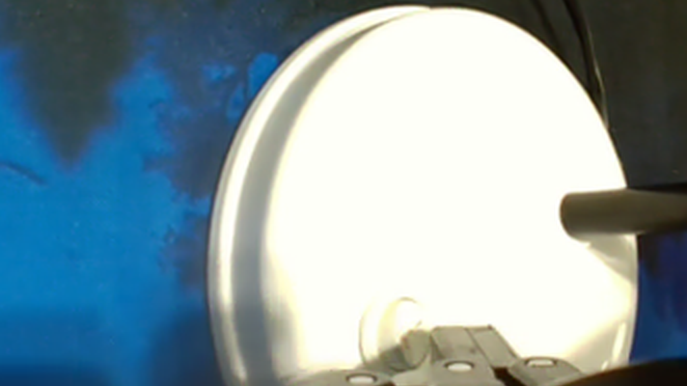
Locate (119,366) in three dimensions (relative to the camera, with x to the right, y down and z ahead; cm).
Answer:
(-5.0, 3.9, 21.2)

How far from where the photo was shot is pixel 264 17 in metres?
0.239

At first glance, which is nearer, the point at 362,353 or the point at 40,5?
the point at 40,5

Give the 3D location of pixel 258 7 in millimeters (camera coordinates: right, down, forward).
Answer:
(-22, -48, 238)

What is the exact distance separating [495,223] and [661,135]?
0.419ft

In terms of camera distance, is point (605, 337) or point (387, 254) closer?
point (387, 254)

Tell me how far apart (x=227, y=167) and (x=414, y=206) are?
0.048m

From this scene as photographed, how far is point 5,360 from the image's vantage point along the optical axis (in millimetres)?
196

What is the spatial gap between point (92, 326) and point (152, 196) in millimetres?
32

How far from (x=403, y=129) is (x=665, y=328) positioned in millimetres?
162

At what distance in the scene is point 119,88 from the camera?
0.213 meters

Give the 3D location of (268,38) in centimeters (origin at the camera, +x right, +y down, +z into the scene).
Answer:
(-1.9, -4.0, 24.0)

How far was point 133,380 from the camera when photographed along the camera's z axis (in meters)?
0.215

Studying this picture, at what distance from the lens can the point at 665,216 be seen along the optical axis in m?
0.245

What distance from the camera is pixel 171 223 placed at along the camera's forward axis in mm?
221

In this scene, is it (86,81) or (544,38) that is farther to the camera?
(544,38)

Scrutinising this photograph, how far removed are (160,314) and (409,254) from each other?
6.2cm

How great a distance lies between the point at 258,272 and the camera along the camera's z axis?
0.215 m

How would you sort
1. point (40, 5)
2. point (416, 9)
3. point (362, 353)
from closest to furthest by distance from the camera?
point (40, 5) → point (362, 353) → point (416, 9)

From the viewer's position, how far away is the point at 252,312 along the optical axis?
0.712ft

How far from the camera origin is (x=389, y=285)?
0.230 meters

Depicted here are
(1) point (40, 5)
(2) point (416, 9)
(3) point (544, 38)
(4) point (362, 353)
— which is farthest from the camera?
(3) point (544, 38)

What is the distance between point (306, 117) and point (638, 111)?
0.166 metres
